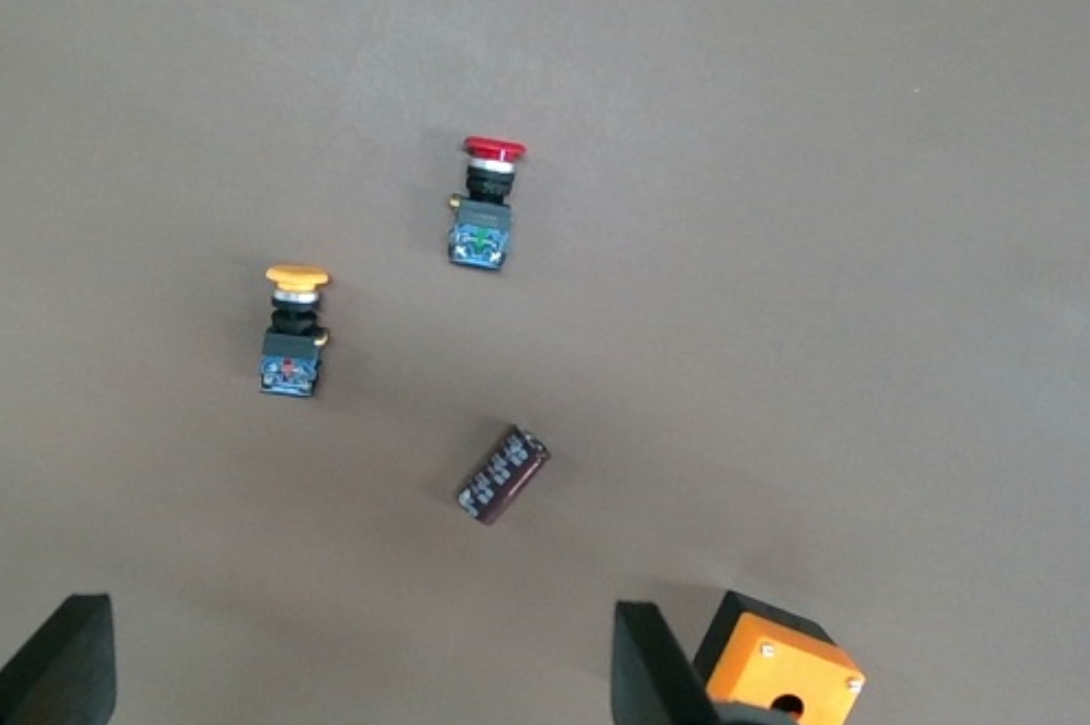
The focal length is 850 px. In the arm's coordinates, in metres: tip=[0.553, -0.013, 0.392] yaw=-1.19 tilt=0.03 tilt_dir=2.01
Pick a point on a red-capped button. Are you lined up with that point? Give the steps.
Red-capped button: pixel (497, 150)
Spot straight below the gripper: (422, 333)
Error right in the picture ≈ 0.047 m
Error up in the picture ≈ 0.115 m
Picture right, in the arm's axes = (cos(yaw), sin(yaw)) = (cos(-1.19), sin(-1.19)) = (0.372, -0.928)
Picture up, in the arm's axes = (-sin(yaw), cos(yaw)) = (0.928, 0.372)
Move = error right × picture right + error up × picture up = 0.047 × (0.372, -0.928) + 0.115 × (0.928, 0.372) = (0.124, -0.001) m
Target = tip + move = (0.553, -0.013) + (0.124, -0.001) = (0.677, -0.014) m
Distance to move = √(0.124² + (-0.001)²) = 0.124 m
Lined up (within 0.02 m)? 0.124 ≥ 0.02, so no
